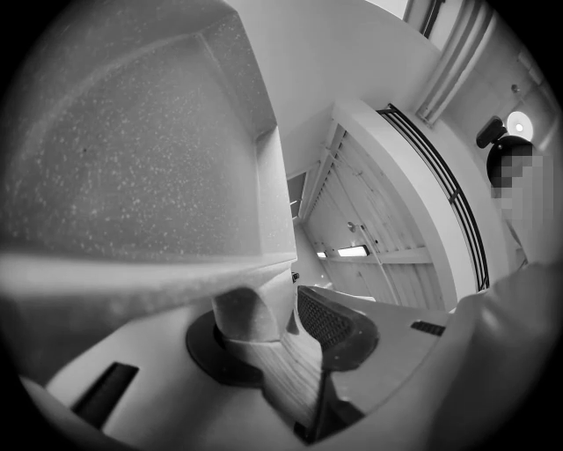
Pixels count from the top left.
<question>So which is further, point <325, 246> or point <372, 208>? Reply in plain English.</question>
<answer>Of point <325, 246> and point <372, 208>, the more distant from the viewpoint is point <325, 246>.</answer>
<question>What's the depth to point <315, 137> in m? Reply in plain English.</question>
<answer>The camera is separated from point <315, 137> by 1.61 m.</answer>
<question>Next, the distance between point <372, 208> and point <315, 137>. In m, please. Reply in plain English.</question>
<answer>A string stretched from point <372, 208> to point <315, 137> would measure 1.35 m.</answer>
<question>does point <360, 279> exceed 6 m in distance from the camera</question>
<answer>No.</answer>
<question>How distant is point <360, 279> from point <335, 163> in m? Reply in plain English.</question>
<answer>The real-world distance between point <335, 163> and point <360, 279> is approximately 3.08 m.</answer>
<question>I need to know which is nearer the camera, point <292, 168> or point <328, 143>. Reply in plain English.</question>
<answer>Comparing how far point <292, 168> and point <328, 143> are from the camera, the nearer is point <328, 143>.</answer>
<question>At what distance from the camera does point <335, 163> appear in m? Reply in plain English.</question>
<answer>The camera is separated from point <335, 163> by 2.14 m.</answer>
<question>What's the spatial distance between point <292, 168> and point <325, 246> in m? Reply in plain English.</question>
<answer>Between point <292, 168> and point <325, 246>, the distance is 3.68 m.</answer>
